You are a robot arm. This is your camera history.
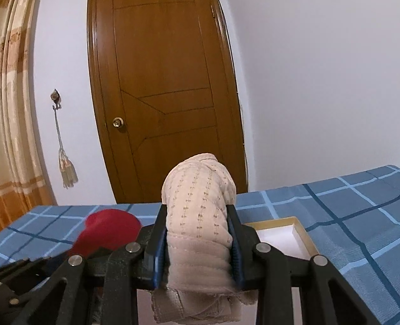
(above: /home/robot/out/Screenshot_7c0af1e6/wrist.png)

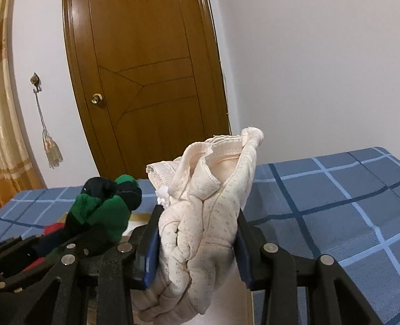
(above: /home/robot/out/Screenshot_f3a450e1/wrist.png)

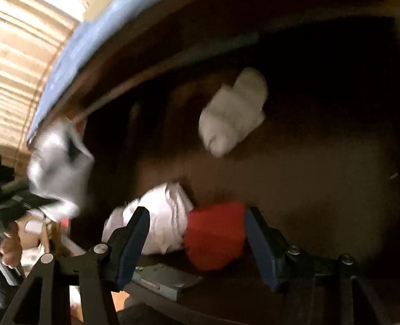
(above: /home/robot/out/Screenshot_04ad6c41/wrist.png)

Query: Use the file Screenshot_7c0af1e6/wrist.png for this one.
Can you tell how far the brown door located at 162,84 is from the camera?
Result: I'd estimate 1.059 m.
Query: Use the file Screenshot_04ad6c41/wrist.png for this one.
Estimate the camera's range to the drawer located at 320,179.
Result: Its depth is about 0.156 m.
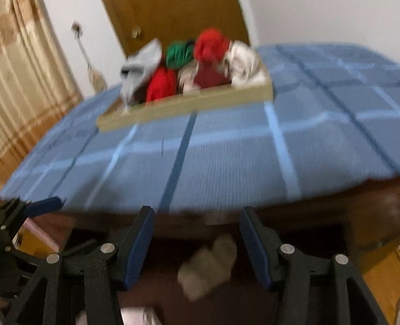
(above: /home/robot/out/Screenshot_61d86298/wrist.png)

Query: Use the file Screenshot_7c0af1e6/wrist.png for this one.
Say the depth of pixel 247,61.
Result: Around 1.083 m.
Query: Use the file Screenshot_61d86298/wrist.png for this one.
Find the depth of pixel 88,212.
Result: I'd estimate 0.187 m.
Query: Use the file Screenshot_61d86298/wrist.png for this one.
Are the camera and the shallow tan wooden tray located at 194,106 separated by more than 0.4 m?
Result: nope
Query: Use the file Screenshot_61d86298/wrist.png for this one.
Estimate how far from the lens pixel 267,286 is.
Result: Around 0.064 m.
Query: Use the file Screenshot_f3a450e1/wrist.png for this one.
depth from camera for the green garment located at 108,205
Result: Around 0.156 m.
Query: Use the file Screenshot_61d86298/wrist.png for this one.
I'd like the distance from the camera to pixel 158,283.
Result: It's 0.251 m away.
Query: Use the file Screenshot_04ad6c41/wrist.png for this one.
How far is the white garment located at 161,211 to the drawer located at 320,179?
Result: I'd say 0.168 m.
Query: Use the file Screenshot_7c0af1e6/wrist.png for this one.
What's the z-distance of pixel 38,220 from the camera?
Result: Its depth is about 0.376 m.
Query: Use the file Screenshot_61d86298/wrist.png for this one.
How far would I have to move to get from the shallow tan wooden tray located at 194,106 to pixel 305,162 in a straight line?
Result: It's about 0.173 m.
